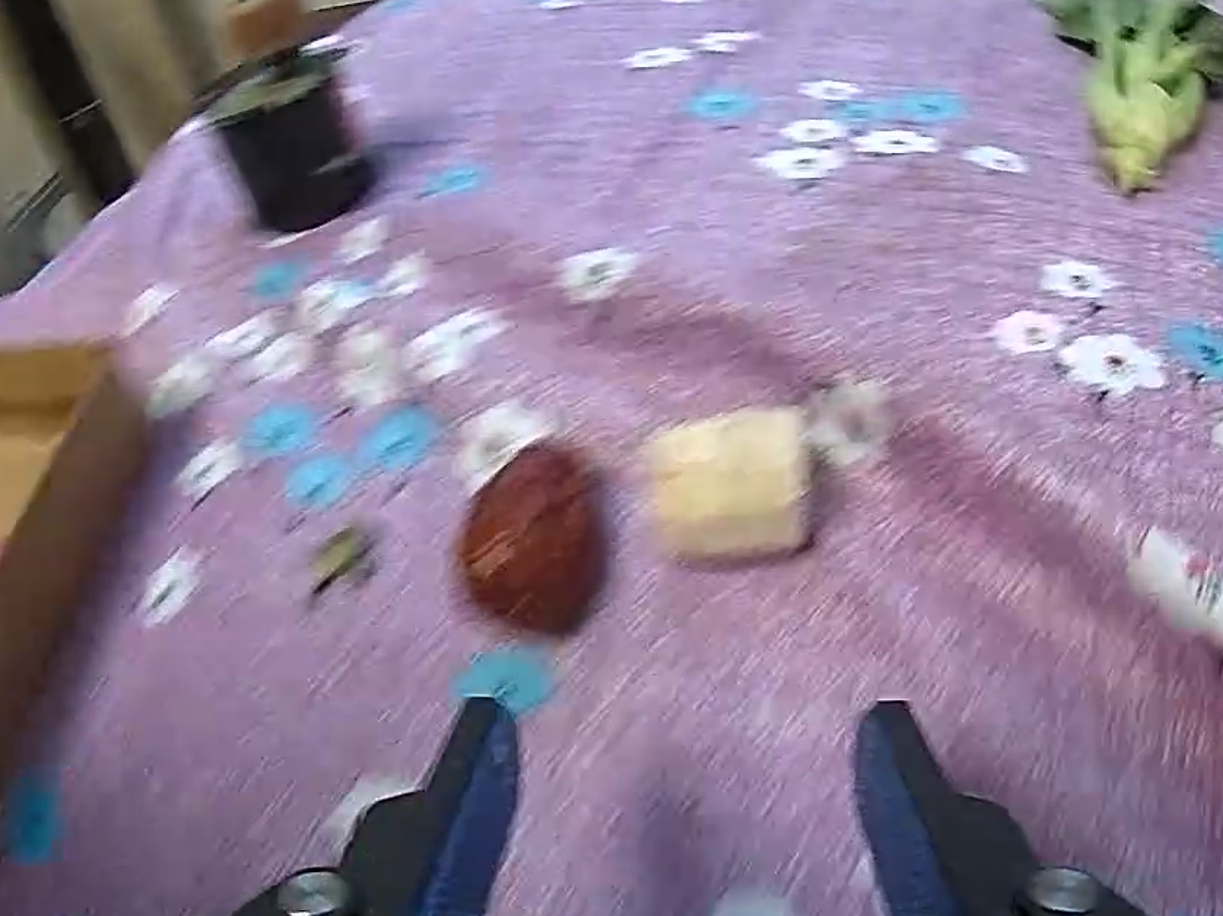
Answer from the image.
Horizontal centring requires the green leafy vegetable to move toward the left.
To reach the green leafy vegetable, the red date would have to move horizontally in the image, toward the right.
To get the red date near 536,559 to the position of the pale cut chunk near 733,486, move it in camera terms 3.8 cm to the right, 1.4 cm up and 0.2 cm back.
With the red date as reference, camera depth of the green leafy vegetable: farther.
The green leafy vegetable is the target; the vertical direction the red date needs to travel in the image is up.
